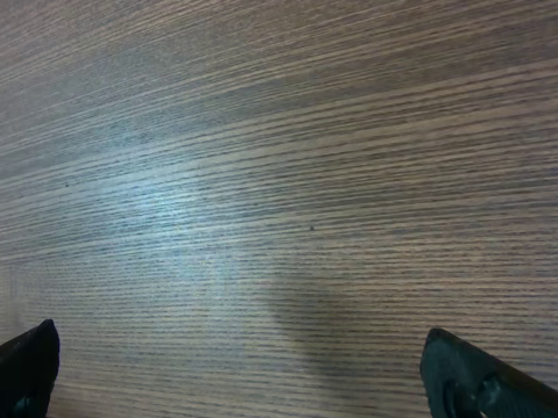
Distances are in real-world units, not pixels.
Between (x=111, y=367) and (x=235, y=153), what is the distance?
0.384 ft

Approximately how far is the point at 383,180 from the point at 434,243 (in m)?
0.027

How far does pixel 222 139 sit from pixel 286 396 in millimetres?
106

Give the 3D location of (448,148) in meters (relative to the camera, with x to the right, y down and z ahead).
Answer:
(0.057, -0.021, 0.133)

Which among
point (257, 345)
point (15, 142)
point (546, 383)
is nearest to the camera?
point (546, 383)

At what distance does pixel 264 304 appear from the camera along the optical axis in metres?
0.150

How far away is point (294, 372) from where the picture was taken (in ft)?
0.476

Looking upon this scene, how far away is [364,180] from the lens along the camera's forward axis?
0.463ft

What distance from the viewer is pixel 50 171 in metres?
0.190

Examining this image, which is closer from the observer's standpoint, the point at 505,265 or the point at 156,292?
the point at 505,265

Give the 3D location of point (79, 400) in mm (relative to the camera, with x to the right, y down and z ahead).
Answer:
(-99, 95, 176)

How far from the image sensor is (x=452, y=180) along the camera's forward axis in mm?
132

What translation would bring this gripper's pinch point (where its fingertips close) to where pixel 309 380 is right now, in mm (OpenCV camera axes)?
(21, 30, 49)

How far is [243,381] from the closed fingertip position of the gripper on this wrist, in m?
0.067

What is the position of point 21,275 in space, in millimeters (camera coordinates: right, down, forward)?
(-141, 37, 193)

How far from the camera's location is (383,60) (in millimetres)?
141

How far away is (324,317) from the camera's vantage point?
14.3cm

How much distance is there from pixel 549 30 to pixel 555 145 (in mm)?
36

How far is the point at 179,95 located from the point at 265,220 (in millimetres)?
70

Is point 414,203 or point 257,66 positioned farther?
point 257,66

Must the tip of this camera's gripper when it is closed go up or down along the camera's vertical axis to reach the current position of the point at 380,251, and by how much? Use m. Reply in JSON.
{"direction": "up", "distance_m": 0.020}

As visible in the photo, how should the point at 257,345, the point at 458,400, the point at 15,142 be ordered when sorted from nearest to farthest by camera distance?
the point at 458,400 < the point at 257,345 < the point at 15,142

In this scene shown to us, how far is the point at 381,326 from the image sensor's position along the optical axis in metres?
0.137

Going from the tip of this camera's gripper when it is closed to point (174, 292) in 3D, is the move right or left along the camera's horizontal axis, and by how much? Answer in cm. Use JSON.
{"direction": "left", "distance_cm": 3.6}

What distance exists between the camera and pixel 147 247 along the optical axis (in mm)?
168
